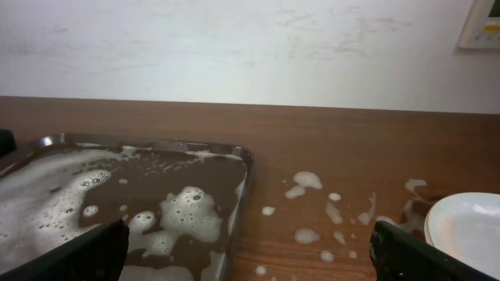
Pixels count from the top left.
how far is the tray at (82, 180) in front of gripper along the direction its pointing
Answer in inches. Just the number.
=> 9.5
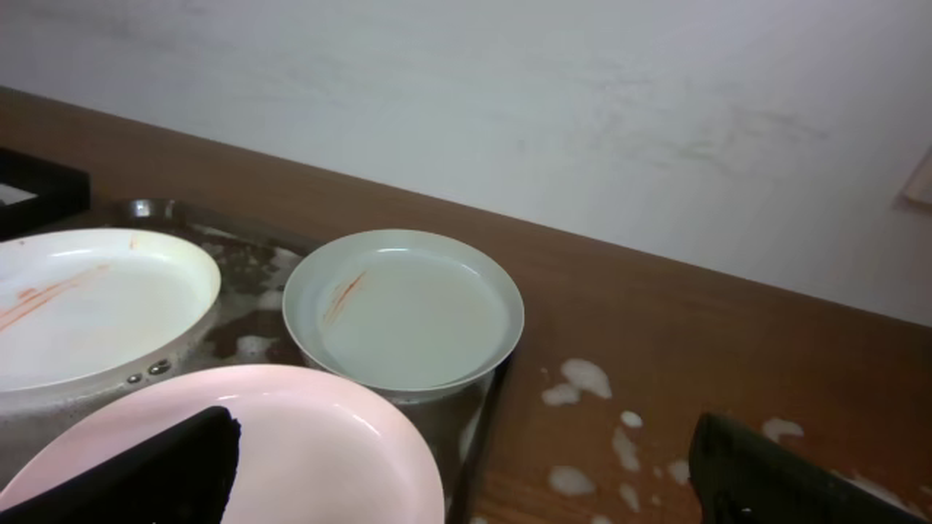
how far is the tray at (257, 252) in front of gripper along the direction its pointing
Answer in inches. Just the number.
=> 13.2
